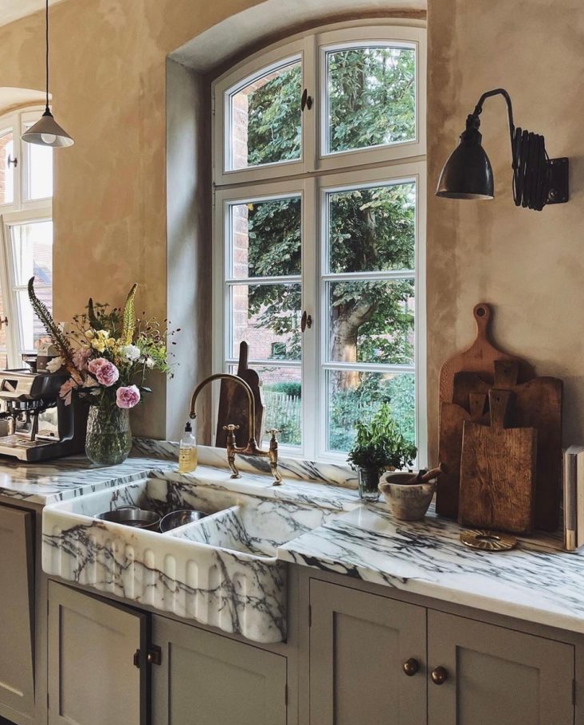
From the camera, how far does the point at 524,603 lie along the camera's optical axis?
1251 millimetres

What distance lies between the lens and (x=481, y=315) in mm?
1860

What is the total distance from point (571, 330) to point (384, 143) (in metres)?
0.99

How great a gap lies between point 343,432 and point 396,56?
4.60 feet

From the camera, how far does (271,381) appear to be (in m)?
2.61

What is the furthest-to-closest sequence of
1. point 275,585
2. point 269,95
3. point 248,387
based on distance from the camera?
point 269,95
point 248,387
point 275,585

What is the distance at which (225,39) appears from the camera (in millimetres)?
2541

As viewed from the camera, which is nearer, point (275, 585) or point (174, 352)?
point (275, 585)

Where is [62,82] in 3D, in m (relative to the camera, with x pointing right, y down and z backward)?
(-1.07, -1.31, -2.93)

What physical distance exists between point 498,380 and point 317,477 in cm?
74

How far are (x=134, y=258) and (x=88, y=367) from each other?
0.56 m

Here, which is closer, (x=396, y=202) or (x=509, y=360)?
(x=509, y=360)

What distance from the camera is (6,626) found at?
7.30ft

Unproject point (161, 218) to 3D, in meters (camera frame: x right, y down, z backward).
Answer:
(-0.54, -0.59, -2.61)

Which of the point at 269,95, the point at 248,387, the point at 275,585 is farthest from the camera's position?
the point at 269,95

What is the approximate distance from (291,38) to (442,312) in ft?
4.42

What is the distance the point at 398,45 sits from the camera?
88.8 inches

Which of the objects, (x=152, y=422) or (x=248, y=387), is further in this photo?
(x=152, y=422)

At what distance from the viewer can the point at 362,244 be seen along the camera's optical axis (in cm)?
236

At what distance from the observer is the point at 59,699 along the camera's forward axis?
6.82 ft

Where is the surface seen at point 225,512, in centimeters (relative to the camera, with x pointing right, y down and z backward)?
(-22, 49, -209)

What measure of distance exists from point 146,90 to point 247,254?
809 mm

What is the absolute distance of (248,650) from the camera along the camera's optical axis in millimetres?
1634
